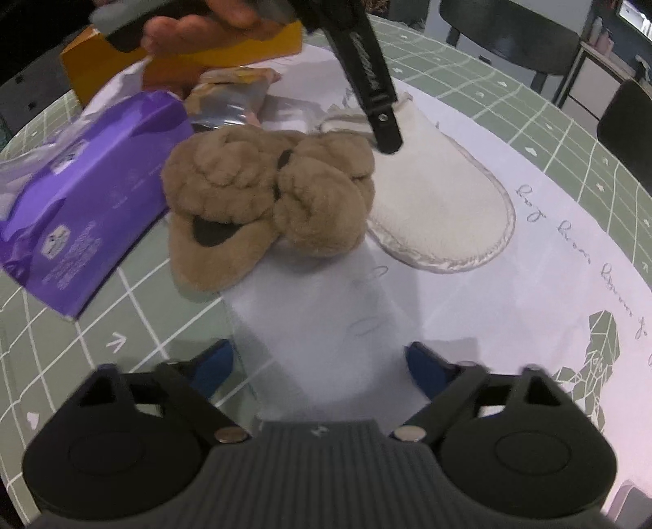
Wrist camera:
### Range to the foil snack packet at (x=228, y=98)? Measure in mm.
216

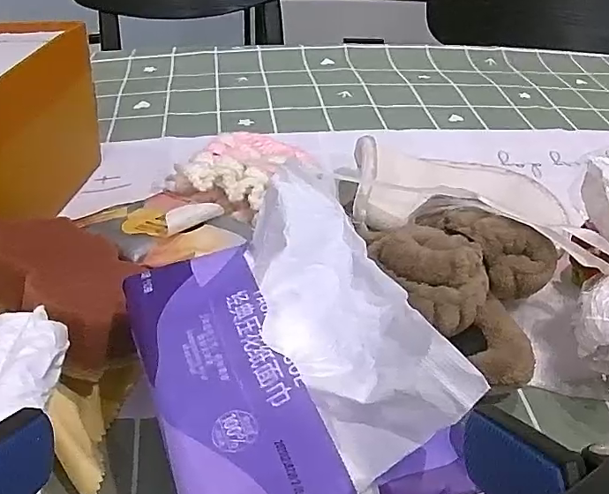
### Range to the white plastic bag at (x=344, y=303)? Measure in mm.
249

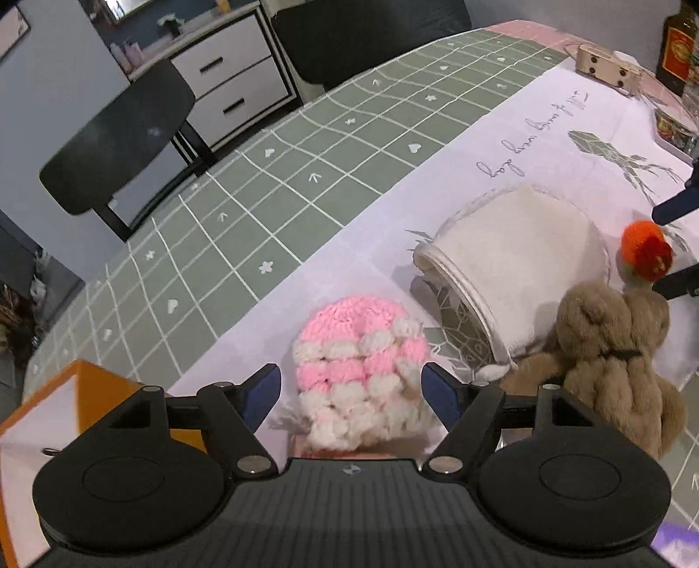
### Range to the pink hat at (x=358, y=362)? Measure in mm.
179

